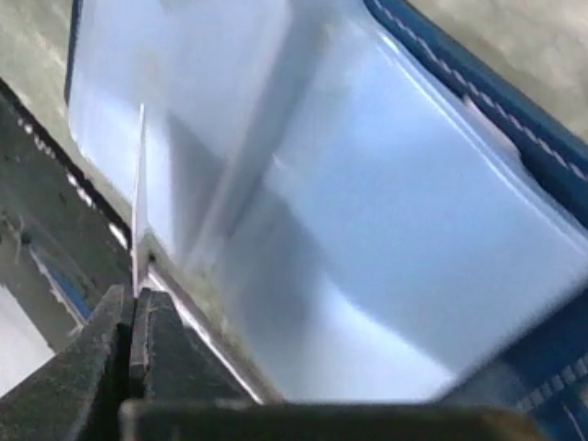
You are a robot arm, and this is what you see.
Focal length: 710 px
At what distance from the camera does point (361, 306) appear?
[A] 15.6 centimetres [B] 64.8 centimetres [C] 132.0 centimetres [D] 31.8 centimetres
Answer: A
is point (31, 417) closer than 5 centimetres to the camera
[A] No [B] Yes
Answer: A
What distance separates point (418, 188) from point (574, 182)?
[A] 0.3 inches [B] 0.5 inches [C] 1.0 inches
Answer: C
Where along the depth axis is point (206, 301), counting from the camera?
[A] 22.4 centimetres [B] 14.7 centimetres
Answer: A
